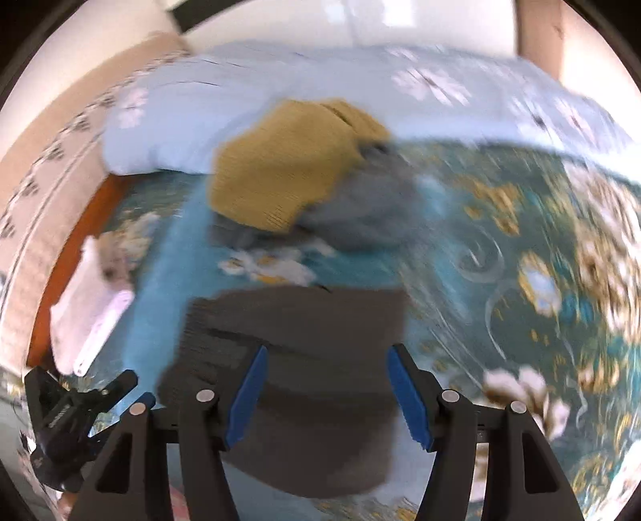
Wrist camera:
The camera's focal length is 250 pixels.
- 3D distance between the crumpled grey garment at pixel 368,216 and the mustard knit sweater at pixel 288,168: 13.7 centimeters
- estimated 3D distance, point 219,89 to point 206,412: 82.5 centimeters
- camera depth of the light blue flowered quilt at pixel 320,80: 56.6 centimeters
- farther from viewpoint the mustard knit sweater at pixel 288,168 vs point 501,264: the mustard knit sweater at pixel 288,168
- farther item, the crumpled grey garment at pixel 368,216 vs point 206,412: the crumpled grey garment at pixel 368,216
- point 128,363 distance to camera: 35.7 centimeters
- which farther point 410,324 vs point 177,115: point 177,115
- point 490,271 range from camera: 27.0 centimeters
